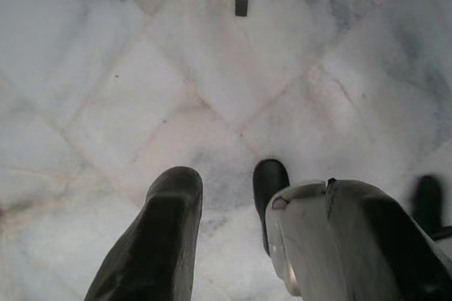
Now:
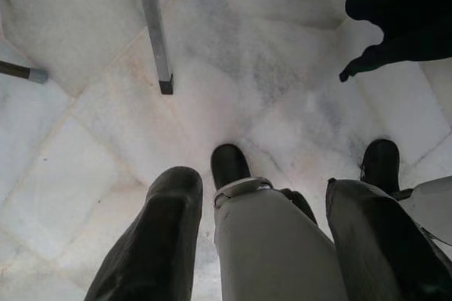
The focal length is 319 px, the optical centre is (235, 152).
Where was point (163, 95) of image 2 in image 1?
[237, 17]
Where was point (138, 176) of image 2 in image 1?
[205, 97]
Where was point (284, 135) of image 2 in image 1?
[356, 64]
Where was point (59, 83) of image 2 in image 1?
[137, 0]
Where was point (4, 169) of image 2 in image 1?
[78, 83]
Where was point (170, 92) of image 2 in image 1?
[244, 14]
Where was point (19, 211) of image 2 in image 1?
[88, 126]
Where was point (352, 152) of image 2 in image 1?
[428, 85]
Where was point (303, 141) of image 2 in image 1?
[376, 72]
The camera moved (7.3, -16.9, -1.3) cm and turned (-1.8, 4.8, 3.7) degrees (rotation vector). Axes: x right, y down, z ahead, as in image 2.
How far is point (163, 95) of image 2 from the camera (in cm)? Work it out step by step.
Match in image 1: (237, 17)
Lens distortion: small
Corrected for the turn = (237, 17) rotated by (1.8, -4.8, -3.7) degrees = (201, 5)
Parallax in y = 5 - 95 = -90 px
Pixels from centre = 5 - 152 = -147 px
Depth = (focal length × move down - pixels from centre × move ahead) / parallax = (319 × (-16.9) - (-147) × (-1.3)) / (-90) = (-5391.1 - 191.1) / (-90) = -5582.2 / (-90) = 62.0 cm
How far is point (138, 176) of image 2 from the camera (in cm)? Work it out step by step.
Match in image 1: (205, 97)
Lens distortion: small
Corrected for the turn = (205, 97) rotated by (1.8, -4.8, -3.7) degrees = (174, 89)
Parallax in y = 89 - 176 = -87 px
Pixels from centre = 89 - 152 = -63 px
Depth = (focal length × move down - pixels from centre × move ahead) / parallax = (319 × (-16.9) - (-63) × (-1.3)) / (-87) = (-5391.1 - 81.9) / (-87) = -5473 / (-87) = 62.9 cm
